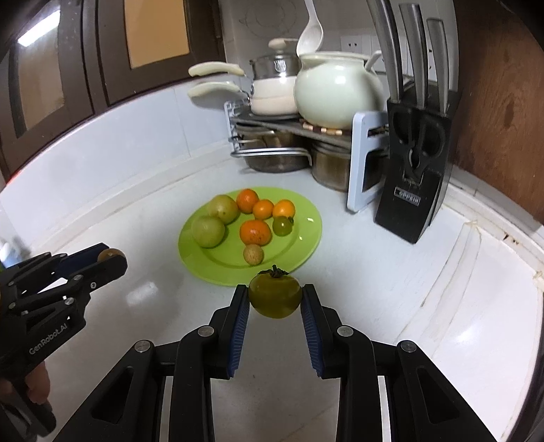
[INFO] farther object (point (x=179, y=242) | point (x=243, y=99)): point (x=243, y=99)
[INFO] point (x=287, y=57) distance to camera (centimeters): 35.7
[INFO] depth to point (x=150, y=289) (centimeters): 26.4
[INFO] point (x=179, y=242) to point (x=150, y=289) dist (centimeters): 8.5
